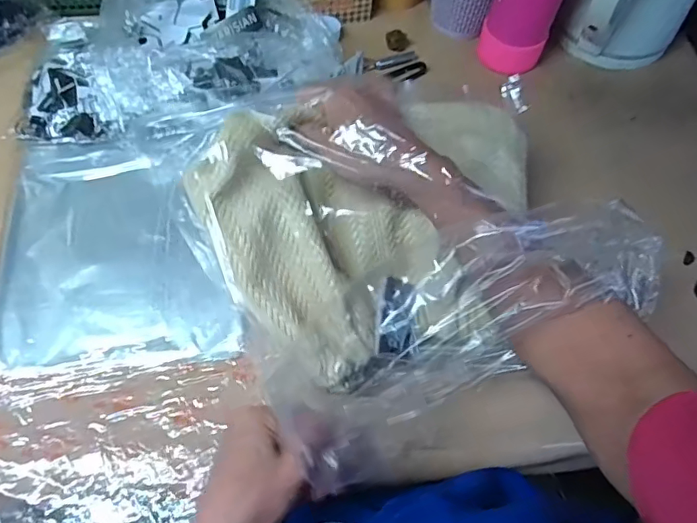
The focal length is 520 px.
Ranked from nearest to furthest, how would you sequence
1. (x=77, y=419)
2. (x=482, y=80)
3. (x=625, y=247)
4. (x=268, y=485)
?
(x=268, y=485) < (x=625, y=247) < (x=77, y=419) < (x=482, y=80)

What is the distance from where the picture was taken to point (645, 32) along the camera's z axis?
62.6cm

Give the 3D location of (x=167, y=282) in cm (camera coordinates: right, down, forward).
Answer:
(-17.3, 2.0, 49.3)

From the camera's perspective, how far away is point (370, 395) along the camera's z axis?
412 millimetres

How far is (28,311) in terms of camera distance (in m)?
0.465

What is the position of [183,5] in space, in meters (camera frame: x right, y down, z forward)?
(-0.203, -0.315, 0.632)

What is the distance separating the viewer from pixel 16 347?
0.450 m

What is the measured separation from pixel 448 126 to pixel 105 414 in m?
0.382

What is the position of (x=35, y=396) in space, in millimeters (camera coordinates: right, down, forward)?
(-264, 114, 435)

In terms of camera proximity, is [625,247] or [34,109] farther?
[34,109]

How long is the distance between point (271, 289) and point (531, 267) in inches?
7.35

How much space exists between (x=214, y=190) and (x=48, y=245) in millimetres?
231

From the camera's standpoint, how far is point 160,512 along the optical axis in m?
0.397

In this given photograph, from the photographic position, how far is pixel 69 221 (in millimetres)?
515

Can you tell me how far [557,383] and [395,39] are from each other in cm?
47.4

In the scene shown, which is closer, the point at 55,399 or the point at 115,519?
the point at 115,519

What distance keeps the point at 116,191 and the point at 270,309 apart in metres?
0.255

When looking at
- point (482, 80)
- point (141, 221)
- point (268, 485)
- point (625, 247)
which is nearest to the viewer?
point (268, 485)

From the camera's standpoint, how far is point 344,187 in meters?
0.450

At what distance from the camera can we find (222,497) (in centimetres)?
33.2

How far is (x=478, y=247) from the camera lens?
1.239ft

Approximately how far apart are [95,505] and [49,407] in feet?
0.305

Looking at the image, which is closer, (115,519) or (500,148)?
(115,519)
